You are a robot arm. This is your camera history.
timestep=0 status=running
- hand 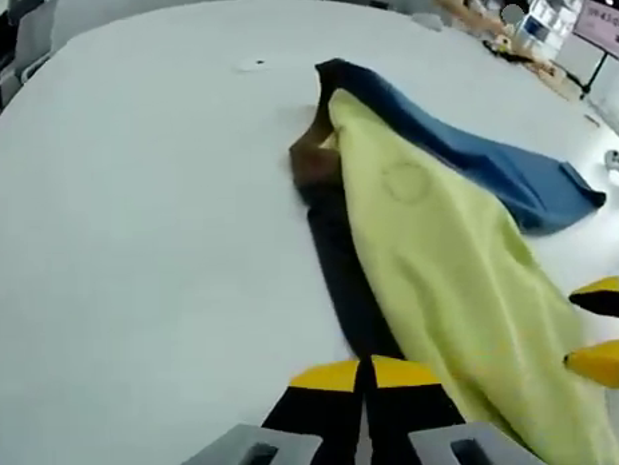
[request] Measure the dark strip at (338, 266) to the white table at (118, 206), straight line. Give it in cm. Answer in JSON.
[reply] {"estimate_cm": 14.6}
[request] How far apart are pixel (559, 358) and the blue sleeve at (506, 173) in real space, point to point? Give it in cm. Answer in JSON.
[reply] {"estimate_cm": 18.0}
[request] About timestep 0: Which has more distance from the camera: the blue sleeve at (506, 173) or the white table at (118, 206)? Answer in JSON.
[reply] {"estimate": "blue sleeve"}
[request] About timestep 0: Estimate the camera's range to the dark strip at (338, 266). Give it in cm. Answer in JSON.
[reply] {"estimate_cm": 14.7}
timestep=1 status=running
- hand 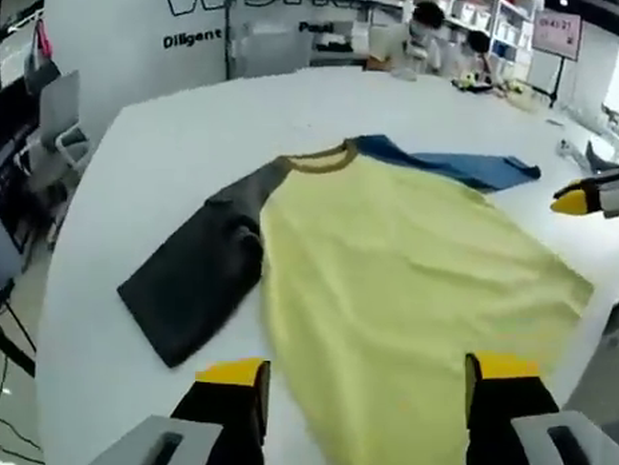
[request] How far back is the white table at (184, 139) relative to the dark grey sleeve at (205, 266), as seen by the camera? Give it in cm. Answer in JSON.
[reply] {"estimate_cm": 25.4}
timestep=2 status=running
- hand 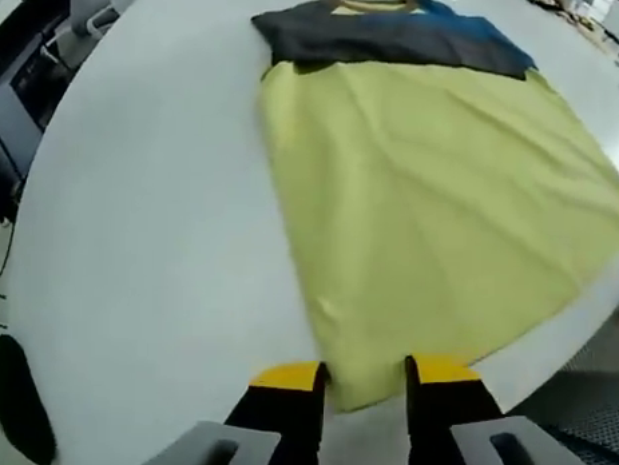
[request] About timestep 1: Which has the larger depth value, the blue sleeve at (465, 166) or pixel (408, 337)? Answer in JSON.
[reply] {"estimate": "blue sleeve at (465, 166)"}
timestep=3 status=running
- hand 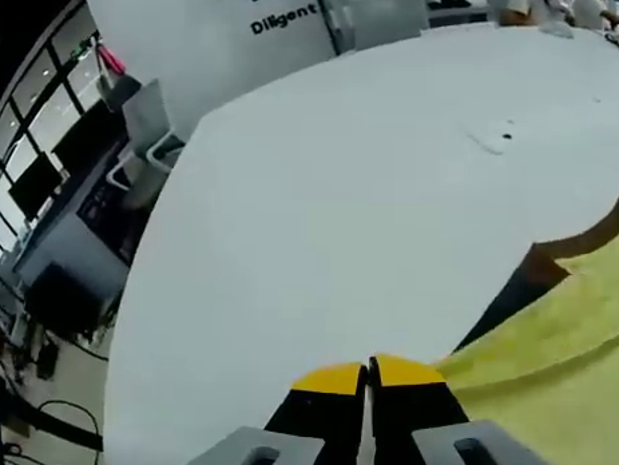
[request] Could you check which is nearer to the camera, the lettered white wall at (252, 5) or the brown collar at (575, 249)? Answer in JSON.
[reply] {"estimate": "brown collar"}
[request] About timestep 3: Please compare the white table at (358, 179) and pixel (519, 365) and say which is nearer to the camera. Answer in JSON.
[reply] {"estimate": "pixel (519, 365)"}
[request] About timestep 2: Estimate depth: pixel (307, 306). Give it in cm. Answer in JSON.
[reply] {"estimate_cm": 13.6}
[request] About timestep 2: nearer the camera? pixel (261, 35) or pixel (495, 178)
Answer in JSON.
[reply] {"estimate": "pixel (495, 178)"}
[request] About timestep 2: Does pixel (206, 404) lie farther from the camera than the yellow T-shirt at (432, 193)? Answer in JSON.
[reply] {"estimate": false}
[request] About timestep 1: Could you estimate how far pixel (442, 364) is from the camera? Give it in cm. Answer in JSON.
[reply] {"estimate_cm": 19.4}
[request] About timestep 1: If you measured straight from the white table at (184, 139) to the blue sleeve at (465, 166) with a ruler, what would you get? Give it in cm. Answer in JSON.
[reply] {"estimate_cm": 54.6}
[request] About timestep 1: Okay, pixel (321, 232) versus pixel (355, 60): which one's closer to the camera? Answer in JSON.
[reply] {"estimate": "pixel (321, 232)"}
